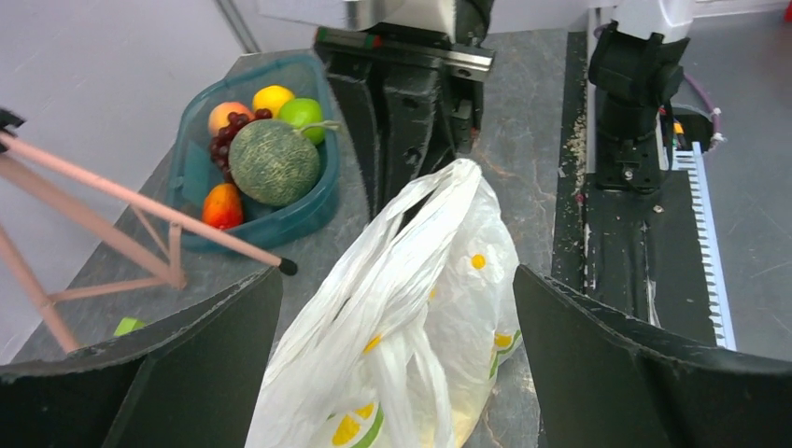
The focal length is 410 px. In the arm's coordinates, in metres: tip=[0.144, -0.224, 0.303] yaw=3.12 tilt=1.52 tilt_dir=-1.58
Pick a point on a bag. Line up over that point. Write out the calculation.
Bag: pixel (400, 340)
Spot straight below the gripper: (428, 328)
Error right in the image ~ -0.012 m
Error up in the image ~ -0.006 m
Image right, in the arm's axes = (cos(yaw), sin(yaw)) = (cos(3.12), sin(3.12)) = (-1.000, 0.022)
Image up, in the arm's axes = (-sin(yaw), cos(yaw)) = (-0.022, -1.000)
Move = error right * image right + error up * image up = -0.012 * (-1.000, 0.022) + (-0.006) * (-0.022, -1.000) = (0.012, 0.006) m
New position = tip + move = (0.144, -0.224) + (0.012, 0.006) = (0.156, -0.218) m
Distance to move = sqrt(0.012**2 + 0.006**2) = 0.013 m
Lined up to begin with (within 0.02 m)? 0.013 < 0.02, so yes
